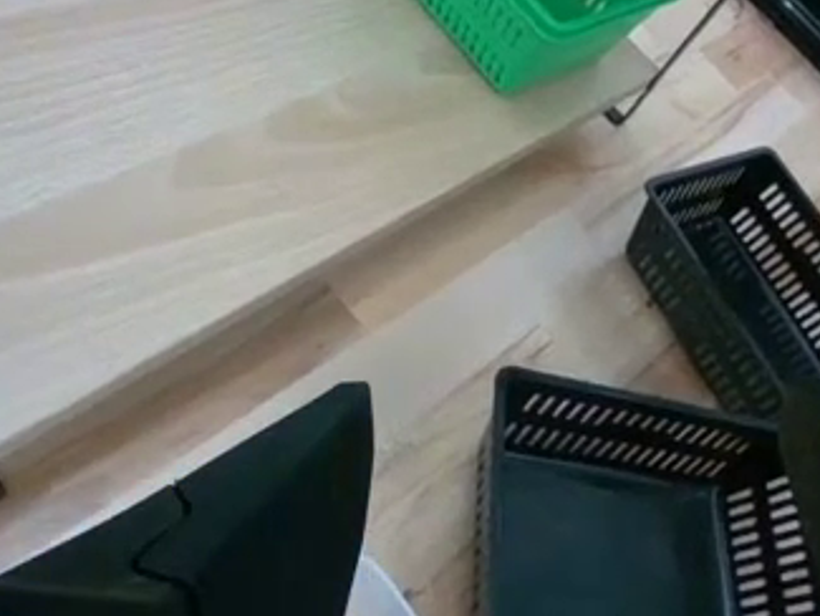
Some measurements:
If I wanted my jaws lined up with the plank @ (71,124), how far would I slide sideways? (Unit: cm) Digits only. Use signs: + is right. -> -17.7
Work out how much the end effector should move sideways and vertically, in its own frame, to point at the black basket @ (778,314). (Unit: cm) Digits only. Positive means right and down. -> [15.5, 13.4]
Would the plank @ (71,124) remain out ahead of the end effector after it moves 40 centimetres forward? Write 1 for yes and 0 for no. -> 0
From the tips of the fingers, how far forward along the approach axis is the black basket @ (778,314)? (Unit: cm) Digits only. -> 35.9
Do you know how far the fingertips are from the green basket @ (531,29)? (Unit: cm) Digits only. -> 29.5
